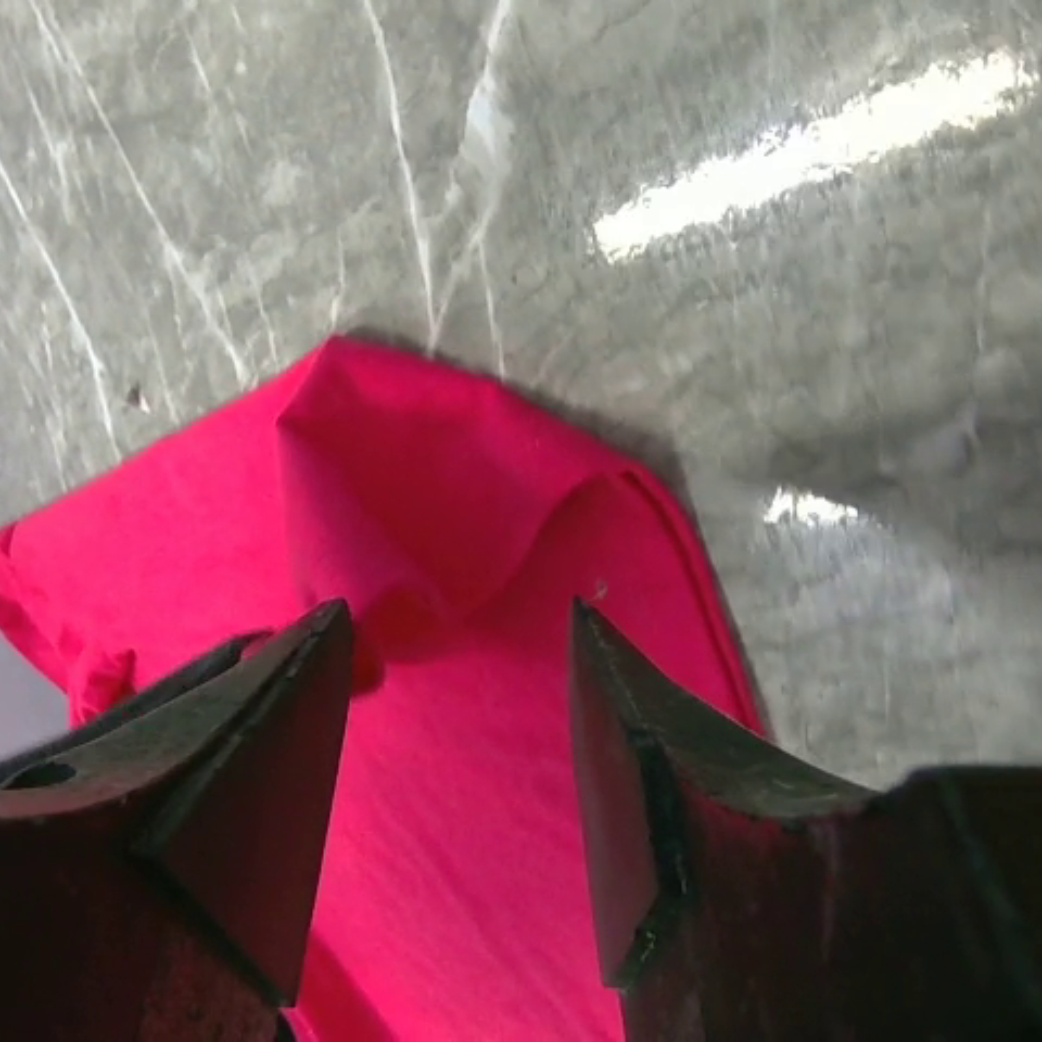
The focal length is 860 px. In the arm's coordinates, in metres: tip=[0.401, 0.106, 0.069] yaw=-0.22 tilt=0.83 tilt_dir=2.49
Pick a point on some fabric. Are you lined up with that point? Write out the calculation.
Fabric: pixel (385, 478)
Where the gripper would land if it went straight down: (627, 518)
Offset right in the picture ≈ -0.061 m
Offset up in the picture ≈ -0.010 m (measured in the arm's xy plane; from this camera angle, the point appears above the landing spot)
Picture right, in the arm's axes = (cos(yaw), sin(yaw)) = (cos(-0.22), sin(-0.22)) = (0.976, -0.218)
Picture up, in the arm's axes = (-sin(yaw), cos(yaw)) = (0.218, 0.976)
Move = offset right × picture right + offset up × picture up = -0.061 × (0.976, -0.218) + (-0.010) × (0.218, 0.976) = (-0.062, 0.004) m
Target = tip + move = (0.401, 0.106) + (-0.062, 0.004) = (0.339, 0.110) m
Distance to move = √((-0.062)² + 0.004²) = 0.062 m
Lined up (within 0.02 m)? 0.062 ≥ 0.02, so no
